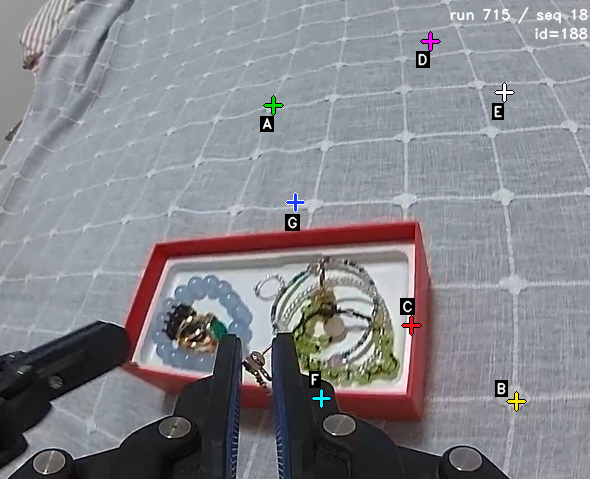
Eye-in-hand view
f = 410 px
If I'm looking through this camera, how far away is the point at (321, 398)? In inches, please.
Around 3.6 inches.
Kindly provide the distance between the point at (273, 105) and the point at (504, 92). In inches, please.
Around 9.5 inches.
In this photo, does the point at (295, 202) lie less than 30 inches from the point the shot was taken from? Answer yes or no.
Yes.
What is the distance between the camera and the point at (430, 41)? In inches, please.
Around 16.3 inches.
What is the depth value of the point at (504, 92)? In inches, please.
Around 12.6 inches.
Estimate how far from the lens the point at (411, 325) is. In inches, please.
Around 7.5 inches.
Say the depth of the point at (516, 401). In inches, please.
Around 7.1 inches.
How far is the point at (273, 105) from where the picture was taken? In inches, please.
Around 17.1 inches.
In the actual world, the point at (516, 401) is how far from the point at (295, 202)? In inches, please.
Around 8.7 inches.
